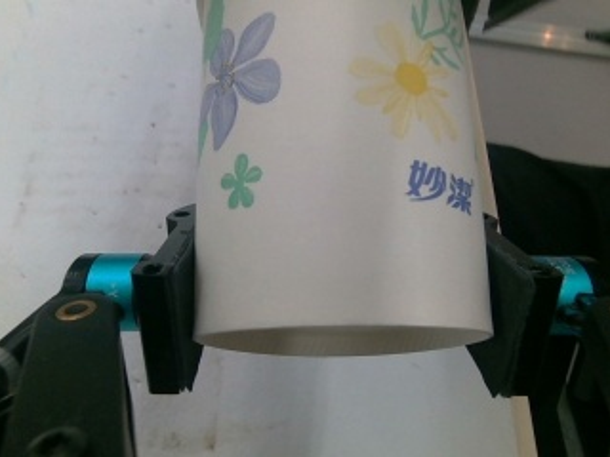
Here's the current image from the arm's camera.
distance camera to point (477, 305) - 7.5 cm.
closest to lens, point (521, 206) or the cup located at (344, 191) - The cup located at (344, 191).
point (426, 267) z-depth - 7.1 cm.
